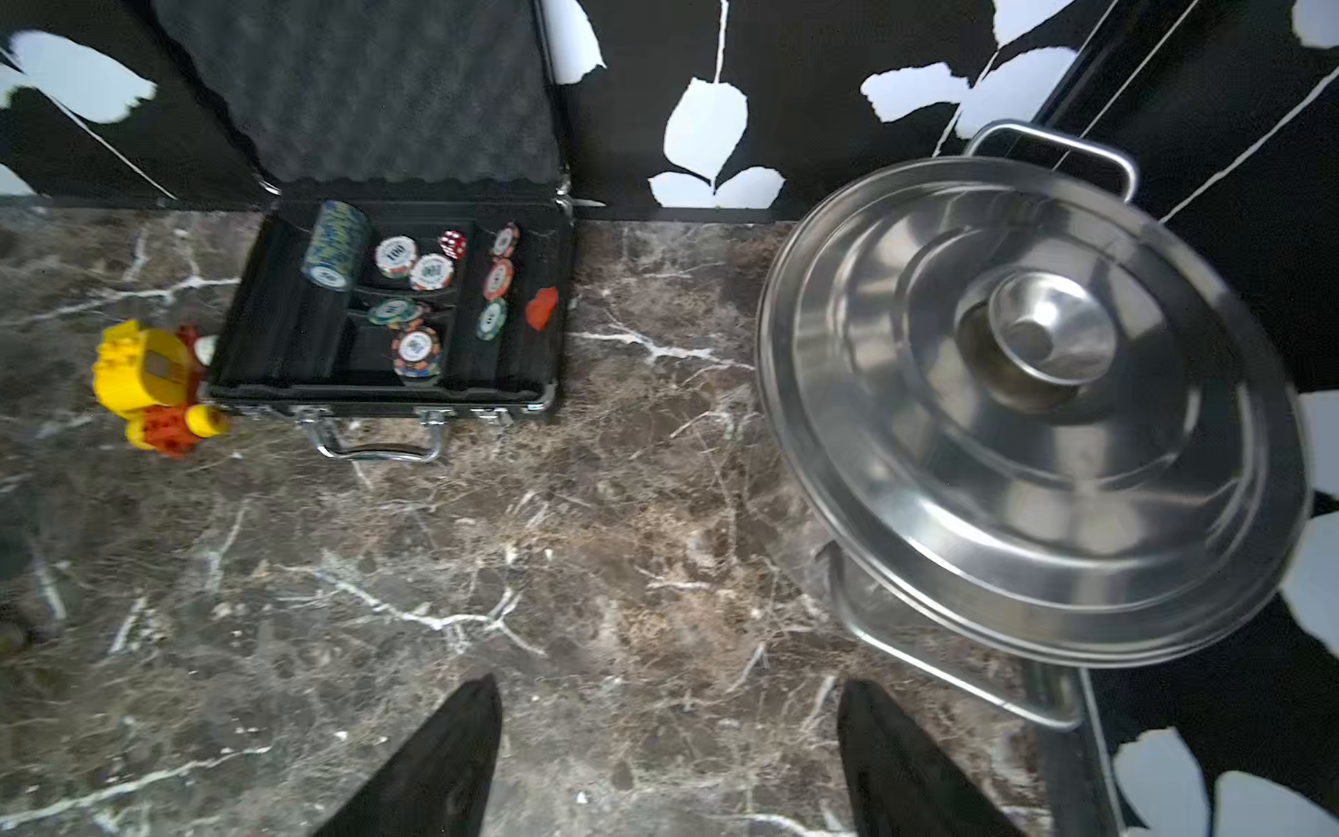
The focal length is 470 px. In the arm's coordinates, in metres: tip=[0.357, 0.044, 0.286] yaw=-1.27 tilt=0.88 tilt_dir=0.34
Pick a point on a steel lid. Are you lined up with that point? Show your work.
Steel lid: pixel (1029, 399)
Going straight down, the gripper lands at: (681, 664)
Error right in the picture ≈ 0.166 m
Error up in the picture ≈ 0.112 m
Picture right, in the arm's axes = (cos(yaw), sin(yaw)) = (cos(-1.27), sin(-1.27)) = (0.296, -0.955)
Picture up, in the arm's axes = (-sin(yaw), cos(yaw)) = (0.955, 0.296)
Move = error right · picture right + error up · picture up = 0.166 · (0.296, -0.955) + 0.112 · (0.955, 0.296) = (0.156, -0.125) m
Goal = tip + move = (0.357, 0.044) + (0.156, -0.125) = (0.513, -0.081) m
Distance to move = √(0.156² + (-0.125)²) = 0.200 m
Lined up (within 0.02 m)? 0.200 ≥ 0.02, so no
